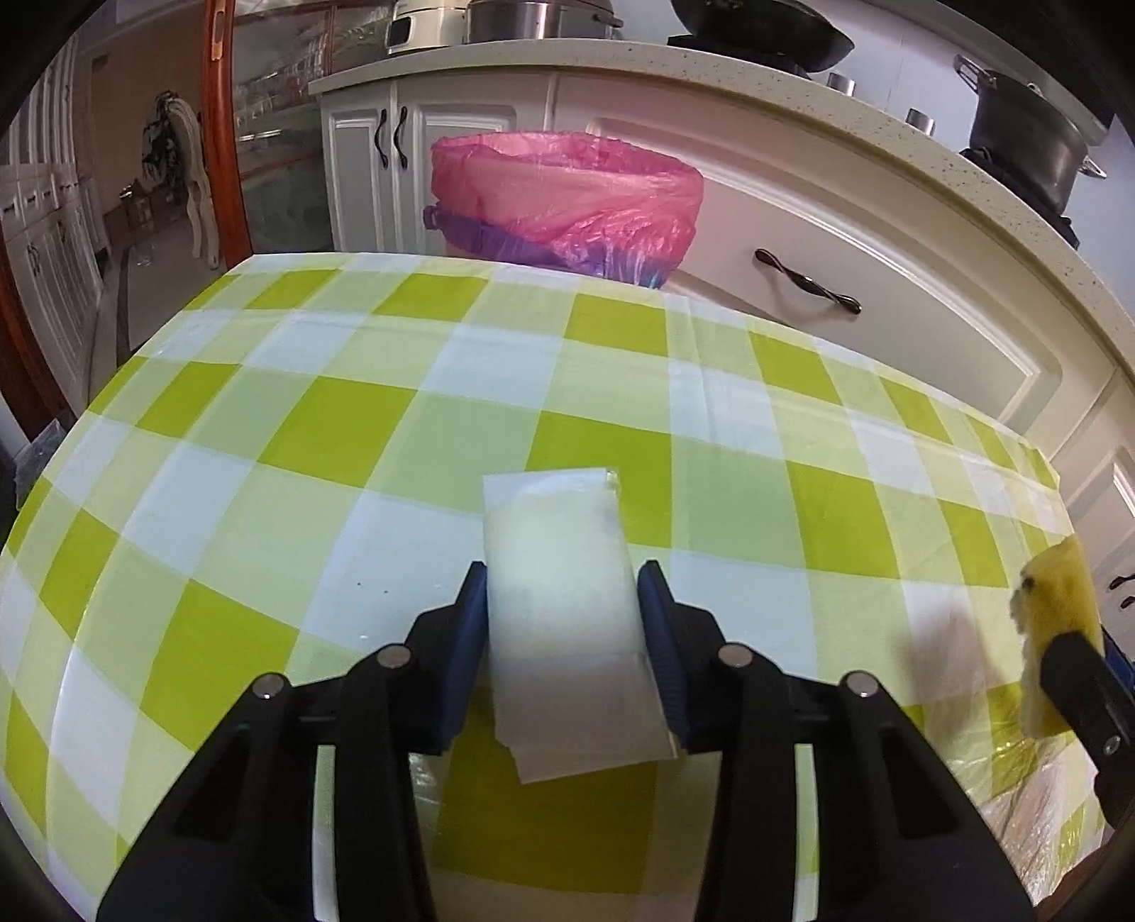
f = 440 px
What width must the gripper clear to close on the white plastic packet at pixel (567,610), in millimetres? 39 mm
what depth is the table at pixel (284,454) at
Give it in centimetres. 15.5 cm
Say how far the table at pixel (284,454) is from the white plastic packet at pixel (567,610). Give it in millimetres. 133 mm
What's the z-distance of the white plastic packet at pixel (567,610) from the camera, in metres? 0.110 m
